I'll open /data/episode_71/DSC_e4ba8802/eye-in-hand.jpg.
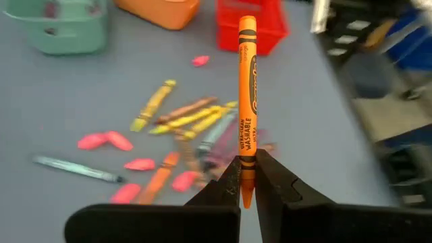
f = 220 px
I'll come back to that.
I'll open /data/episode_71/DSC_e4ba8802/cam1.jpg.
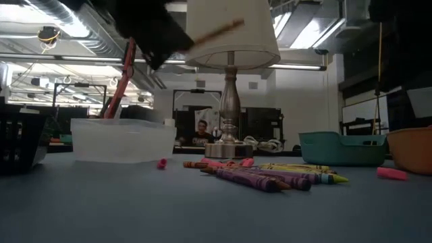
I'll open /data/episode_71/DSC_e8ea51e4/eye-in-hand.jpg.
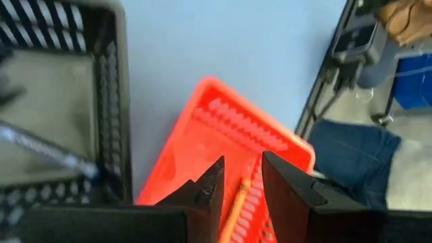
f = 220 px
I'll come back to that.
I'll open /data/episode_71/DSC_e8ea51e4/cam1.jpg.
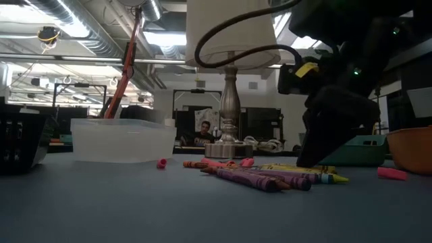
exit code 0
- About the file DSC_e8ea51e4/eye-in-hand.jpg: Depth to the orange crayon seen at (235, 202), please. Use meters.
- about 0.202 metres
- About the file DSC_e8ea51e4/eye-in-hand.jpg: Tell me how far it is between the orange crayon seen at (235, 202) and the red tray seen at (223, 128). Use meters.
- about 0.071 metres
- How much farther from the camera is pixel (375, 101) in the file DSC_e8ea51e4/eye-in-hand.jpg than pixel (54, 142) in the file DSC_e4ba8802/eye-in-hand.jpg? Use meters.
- 1.465 metres
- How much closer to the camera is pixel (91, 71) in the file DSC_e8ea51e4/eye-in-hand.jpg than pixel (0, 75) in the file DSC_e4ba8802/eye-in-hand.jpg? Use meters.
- 0.114 metres
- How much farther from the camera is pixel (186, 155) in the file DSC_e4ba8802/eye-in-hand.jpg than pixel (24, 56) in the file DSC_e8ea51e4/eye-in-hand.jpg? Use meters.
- 0.112 metres
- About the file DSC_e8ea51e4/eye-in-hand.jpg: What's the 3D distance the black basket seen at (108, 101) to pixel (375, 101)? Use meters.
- about 2.044 metres
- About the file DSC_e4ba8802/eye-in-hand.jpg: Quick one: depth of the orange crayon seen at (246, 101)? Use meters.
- about 0.096 metres
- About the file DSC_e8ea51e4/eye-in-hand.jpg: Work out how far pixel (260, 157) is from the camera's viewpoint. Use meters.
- about 0.211 metres
